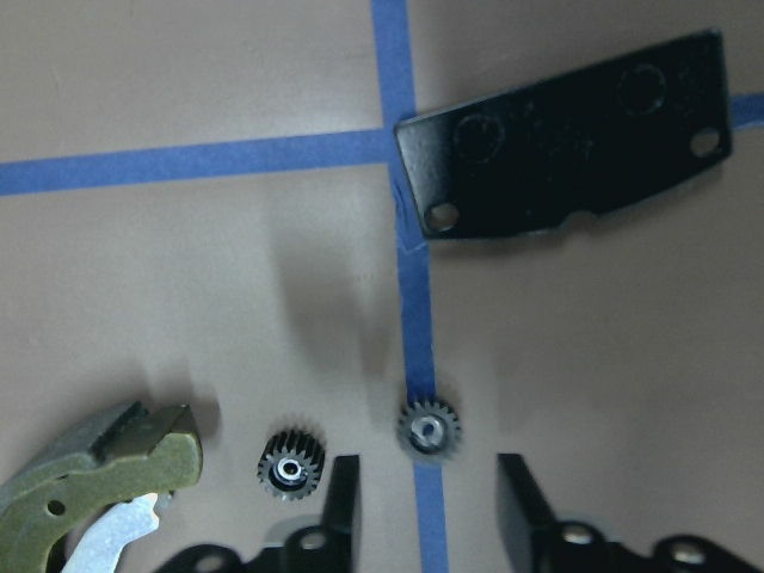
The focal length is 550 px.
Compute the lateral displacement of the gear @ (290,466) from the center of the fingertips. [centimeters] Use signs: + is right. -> -5
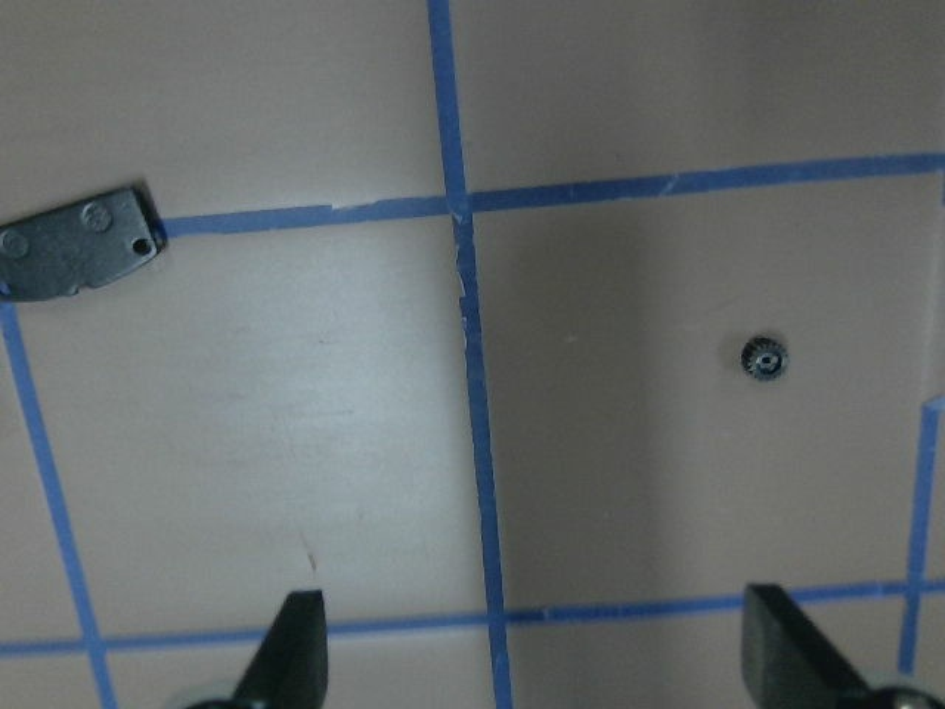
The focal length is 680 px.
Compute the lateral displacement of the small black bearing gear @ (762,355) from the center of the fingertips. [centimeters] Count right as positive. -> 13
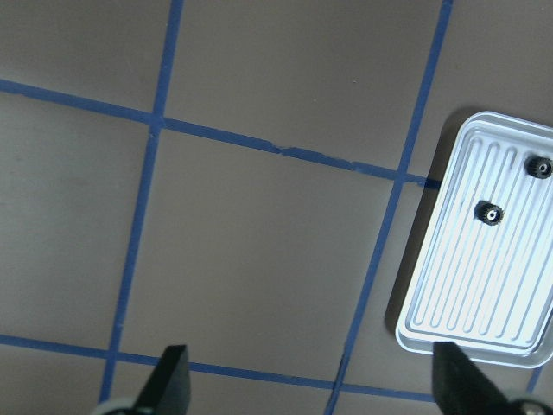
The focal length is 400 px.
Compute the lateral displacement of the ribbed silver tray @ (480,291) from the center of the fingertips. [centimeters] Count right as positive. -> 21
